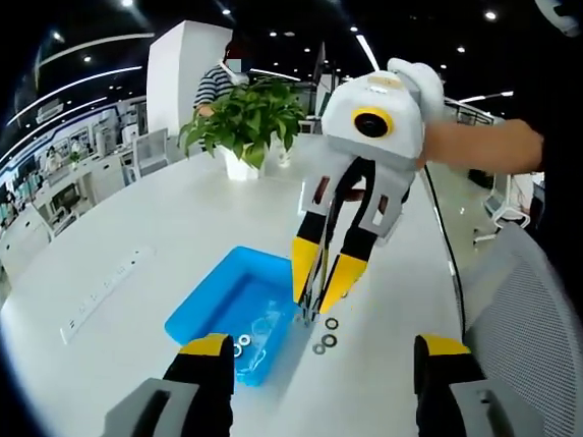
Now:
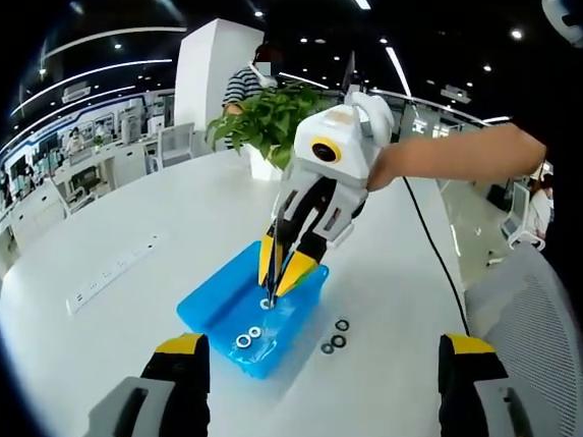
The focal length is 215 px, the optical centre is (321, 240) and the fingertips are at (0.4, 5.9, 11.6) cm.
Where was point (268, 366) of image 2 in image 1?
[261, 373]
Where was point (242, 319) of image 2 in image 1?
[230, 328]
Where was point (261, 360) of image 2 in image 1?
[255, 368]
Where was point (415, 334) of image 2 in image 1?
[407, 326]
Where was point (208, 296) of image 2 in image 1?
[193, 310]
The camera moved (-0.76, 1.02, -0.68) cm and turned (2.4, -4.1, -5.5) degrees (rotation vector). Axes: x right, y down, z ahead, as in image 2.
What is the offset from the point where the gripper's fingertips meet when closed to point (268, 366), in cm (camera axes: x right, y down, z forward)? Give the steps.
In image 1: (261, 373)
Lens distortion: too large to triangulate
Estimated depth ≈ 18.7 cm
Right of the camera ≈ -5.5 cm
Down from the camera ≈ 12.8 cm
Offset = (right, down, depth) − fingertips = (-5.5, 12.8, 18.7) − (0.4, 5.9, 11.6) = (-5.9, 6.9, 7.1) cm
Is that point where the fingertips would close? no
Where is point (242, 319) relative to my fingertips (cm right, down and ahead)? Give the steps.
In image 1: (230, 328)
Lens distortion: too large to triangulate
Estimated depth ≈ 25.2 cm
Right of the camera ≈ -10.3 cm
Down from the camera ≈ 10.2 cm
Offset = (right, down, depth) − fingertips = (-10.3, 10.2, 25.2) − (0.4, 5.9, 11.6) = (-10.7, 4.3, 13.6) cm
Is that point where the fingertips would close? no
